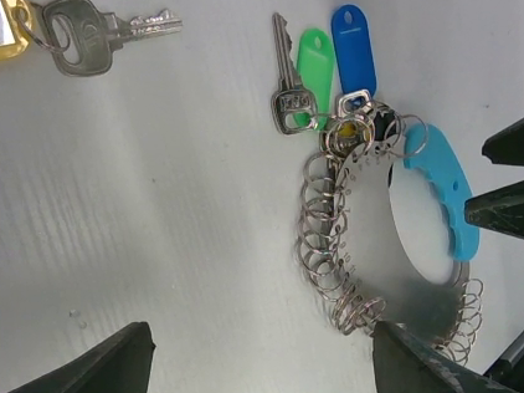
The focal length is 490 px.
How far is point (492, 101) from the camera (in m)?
0.356
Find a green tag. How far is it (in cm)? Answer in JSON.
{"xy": [316, 49], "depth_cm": 23.3}
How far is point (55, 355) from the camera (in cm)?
16.8
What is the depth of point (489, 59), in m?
0.347
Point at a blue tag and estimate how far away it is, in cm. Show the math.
Location: (349, 21)
Edge pixels: (346, 5), (358, 88)
Apparent span = √((358 − 346)² + (88 − 5)²) = 84 px
True span ≈ 4.1 cm
Depth = focal length × true span / apparent span = 490 × 4.1 / 84 = 23.9 cm
